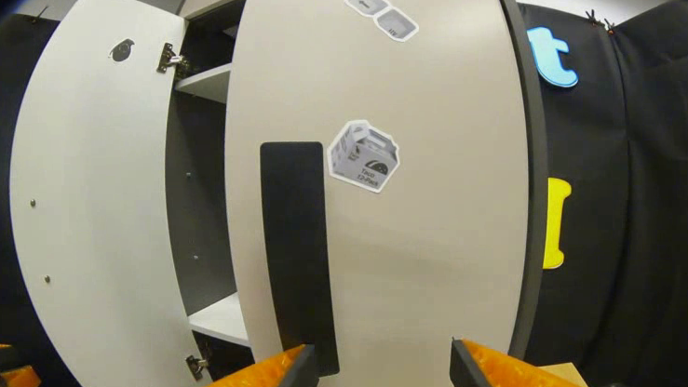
The spot at pixel (559,162) and the spot at pixel (465,176): which of them is farther from the lens?
Answer:
The spot at pixel (559,162).
From the camera's point of view, is the spot at pixel (233,40) more than 100 cm away? Write 1 for yes and 0 for no.
Answer:
0
From where the camera sits, does the spot at pixel (564,321) lie nearer than the spot at pixel (404,199)? Write 1 for yes and 0 for no.
Answer:
0
What distance separates the spot at pixel (465,176) from the spot at pixel (544,36)?
Answer:
106.2 cm.
From this vantage point, how far off is the spot at pixel (392,77)?
Answer:
26.4 cm.
how far apart the spot at pixel (404,199) and the spot at pixel (392,77)
Answer:
13.3 cm.
